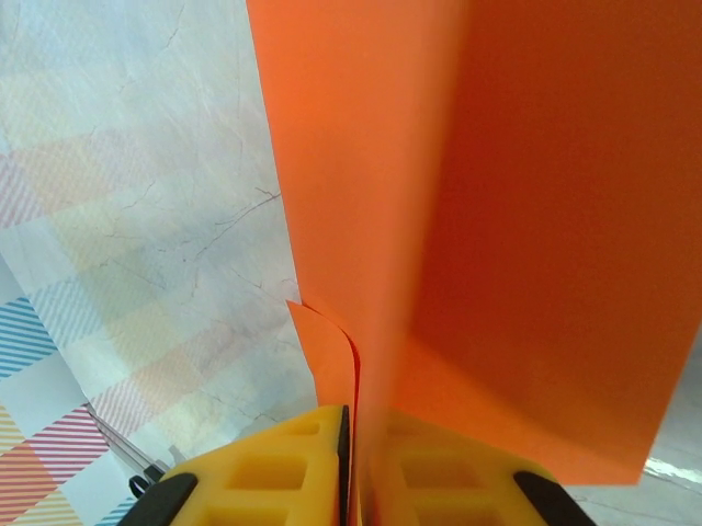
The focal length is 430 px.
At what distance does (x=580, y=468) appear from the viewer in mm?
92

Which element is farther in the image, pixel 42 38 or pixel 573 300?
pixel 42 38

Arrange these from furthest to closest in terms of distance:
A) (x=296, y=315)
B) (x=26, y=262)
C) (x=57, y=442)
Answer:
(x=57, y=442), (x=26, y=262), (x=296, y=315)

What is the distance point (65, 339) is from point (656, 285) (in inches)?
21.31

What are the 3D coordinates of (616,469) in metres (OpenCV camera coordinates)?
(0.056, 0.042, 0.087)

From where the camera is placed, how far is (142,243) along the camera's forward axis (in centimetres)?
20.4

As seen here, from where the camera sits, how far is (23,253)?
0.410 m

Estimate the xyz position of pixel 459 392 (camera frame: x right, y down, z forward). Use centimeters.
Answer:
(2.7, 3.1, 10.2)

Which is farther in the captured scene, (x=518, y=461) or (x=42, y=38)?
(x=42, y=38)

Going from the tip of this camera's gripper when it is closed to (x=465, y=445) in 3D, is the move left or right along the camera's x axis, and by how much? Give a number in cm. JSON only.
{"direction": "right", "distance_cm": 1.8}

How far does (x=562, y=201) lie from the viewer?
7.1 centimetres

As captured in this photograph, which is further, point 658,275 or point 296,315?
point 296,315

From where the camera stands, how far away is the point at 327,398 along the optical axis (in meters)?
0.149

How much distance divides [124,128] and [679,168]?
17.3cm

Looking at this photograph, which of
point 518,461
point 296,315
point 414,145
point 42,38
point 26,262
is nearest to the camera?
point 518,461

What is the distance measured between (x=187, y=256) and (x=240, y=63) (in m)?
0.094

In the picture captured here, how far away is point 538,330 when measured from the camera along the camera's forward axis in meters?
0.083

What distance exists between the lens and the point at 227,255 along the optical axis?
0.514ft

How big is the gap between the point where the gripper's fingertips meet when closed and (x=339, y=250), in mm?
43

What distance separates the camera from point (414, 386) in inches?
4.37

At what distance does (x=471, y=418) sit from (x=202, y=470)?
0.065m

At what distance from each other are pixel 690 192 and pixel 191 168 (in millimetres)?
134

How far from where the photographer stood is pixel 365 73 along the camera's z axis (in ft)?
0.281

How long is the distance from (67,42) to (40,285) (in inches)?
13.64

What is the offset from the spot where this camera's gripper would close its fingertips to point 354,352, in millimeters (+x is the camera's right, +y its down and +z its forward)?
(1, -10, 32)

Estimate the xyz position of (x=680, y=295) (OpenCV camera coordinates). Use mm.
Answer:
(53, 5, 67)

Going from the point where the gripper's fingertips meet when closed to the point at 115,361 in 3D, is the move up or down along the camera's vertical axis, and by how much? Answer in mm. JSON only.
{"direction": "down", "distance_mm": 45}
